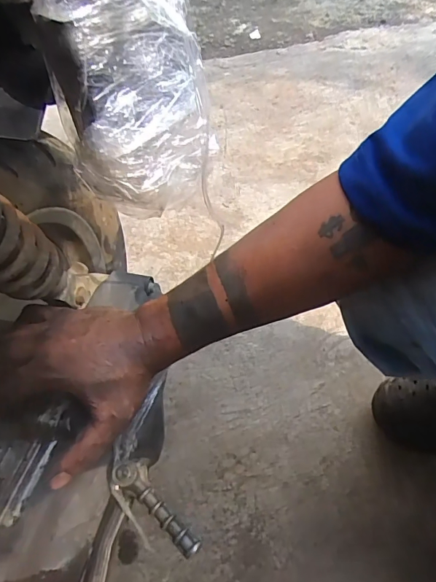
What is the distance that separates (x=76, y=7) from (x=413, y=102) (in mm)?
202

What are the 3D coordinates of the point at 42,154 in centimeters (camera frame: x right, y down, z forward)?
(-16.1, -12.5, 39.1)

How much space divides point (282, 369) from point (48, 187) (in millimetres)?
446

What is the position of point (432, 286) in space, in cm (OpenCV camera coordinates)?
(17.2, -0.3, 33.0)

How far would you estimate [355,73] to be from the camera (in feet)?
3.881

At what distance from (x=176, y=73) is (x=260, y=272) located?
0.142 meters

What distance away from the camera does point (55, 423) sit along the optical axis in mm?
320

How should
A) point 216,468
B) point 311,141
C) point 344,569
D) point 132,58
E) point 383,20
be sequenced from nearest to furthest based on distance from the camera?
1. point 132,58
2. point 344,569
3. point 216,468
4. point 311,141
5. point 383,20

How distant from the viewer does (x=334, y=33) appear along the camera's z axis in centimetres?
146.0

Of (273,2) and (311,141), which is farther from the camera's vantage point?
(273,2)

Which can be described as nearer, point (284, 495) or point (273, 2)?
point (284, 495)

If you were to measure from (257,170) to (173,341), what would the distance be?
0.702 meters

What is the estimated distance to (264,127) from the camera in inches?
40.92

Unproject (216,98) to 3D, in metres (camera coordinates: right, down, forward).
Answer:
(-0.002, -0.523, 1.133)

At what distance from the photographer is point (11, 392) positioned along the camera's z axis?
30.5cm

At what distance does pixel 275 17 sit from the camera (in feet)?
5.186

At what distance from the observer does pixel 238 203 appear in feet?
2.937

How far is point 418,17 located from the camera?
1527 mm

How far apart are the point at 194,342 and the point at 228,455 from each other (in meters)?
0.346

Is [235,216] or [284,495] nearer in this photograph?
[284,495]

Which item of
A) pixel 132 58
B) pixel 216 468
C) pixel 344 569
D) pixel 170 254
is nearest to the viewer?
pixel 132 58

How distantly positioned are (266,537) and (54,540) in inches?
14.19

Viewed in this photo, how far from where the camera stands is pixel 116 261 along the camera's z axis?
1.929ft
